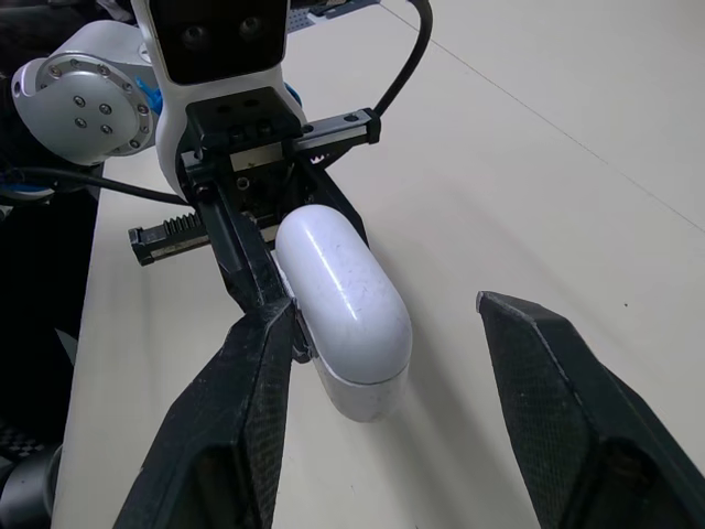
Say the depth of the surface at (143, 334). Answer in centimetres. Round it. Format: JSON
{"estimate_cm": 27}
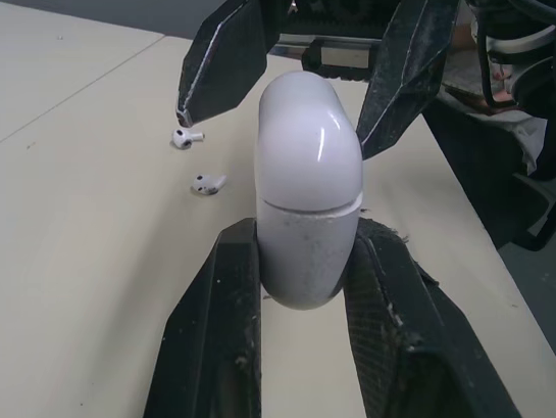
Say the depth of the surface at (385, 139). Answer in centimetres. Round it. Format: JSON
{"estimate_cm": 9}
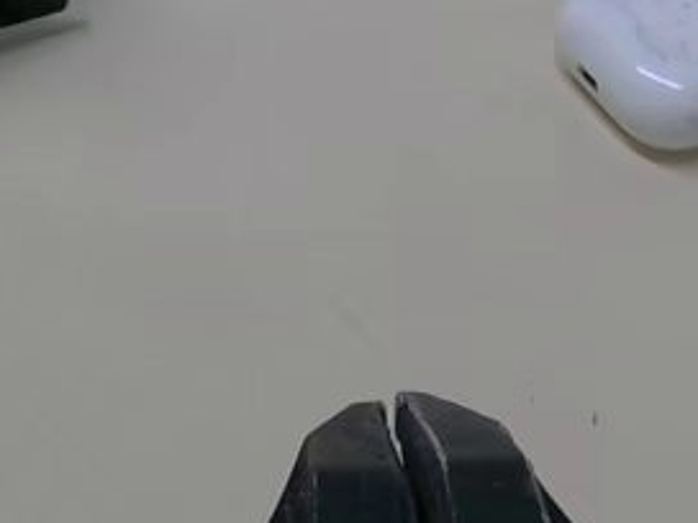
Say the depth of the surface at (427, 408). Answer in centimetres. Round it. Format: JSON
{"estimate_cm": 9}
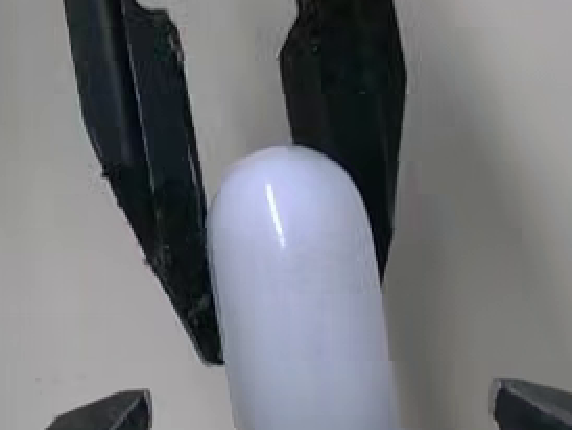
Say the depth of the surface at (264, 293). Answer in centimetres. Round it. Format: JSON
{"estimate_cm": 10}
